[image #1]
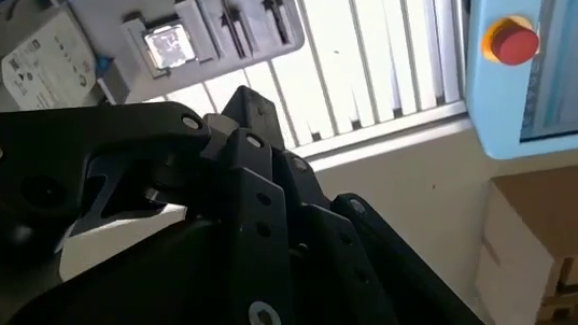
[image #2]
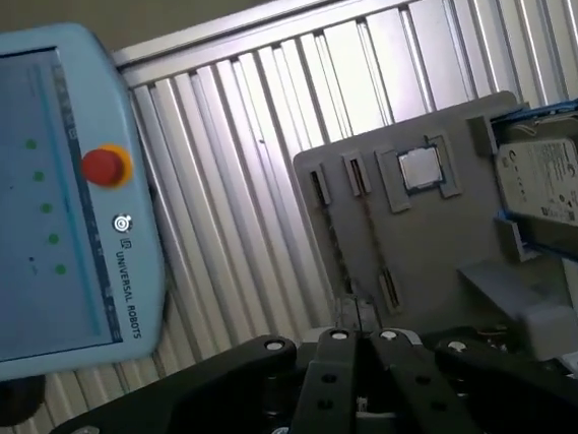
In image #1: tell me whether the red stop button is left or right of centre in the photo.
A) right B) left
A) right
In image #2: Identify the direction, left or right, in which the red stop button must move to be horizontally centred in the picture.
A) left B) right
B) right
